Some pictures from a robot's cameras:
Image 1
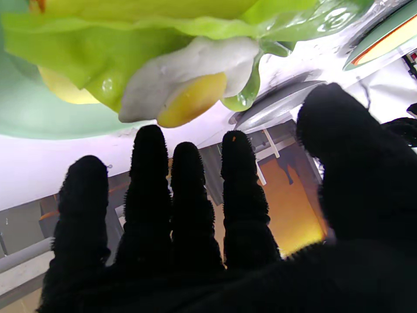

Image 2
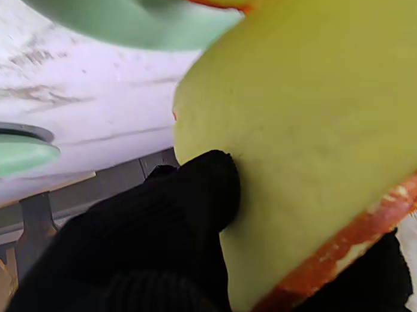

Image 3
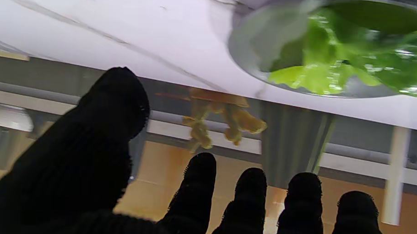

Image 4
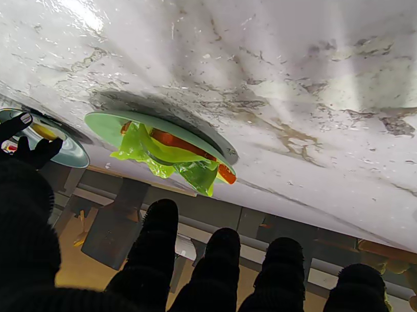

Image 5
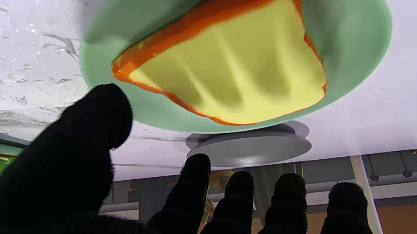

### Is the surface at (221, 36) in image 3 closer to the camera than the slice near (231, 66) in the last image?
no

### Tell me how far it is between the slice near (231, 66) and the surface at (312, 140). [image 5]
roughly 27.7 cm

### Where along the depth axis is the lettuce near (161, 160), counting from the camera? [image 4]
roughly 24.4 cm

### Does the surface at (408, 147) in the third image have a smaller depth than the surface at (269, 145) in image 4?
no

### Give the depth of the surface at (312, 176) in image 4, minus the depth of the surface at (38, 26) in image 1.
21.0 cm

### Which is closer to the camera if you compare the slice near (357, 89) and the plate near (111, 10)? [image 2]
the slice

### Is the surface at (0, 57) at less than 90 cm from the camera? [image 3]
yes

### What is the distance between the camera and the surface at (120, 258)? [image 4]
roughly 75.4 cm

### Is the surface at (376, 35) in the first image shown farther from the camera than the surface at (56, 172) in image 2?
no

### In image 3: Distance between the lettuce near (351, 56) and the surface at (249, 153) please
roughly 29.7 cm

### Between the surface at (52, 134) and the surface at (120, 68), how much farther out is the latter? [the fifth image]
roughly 7.2 cm

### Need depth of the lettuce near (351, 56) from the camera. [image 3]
roughly 17.9 cm

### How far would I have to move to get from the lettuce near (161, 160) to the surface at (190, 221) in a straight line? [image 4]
roughly 49.1 cm

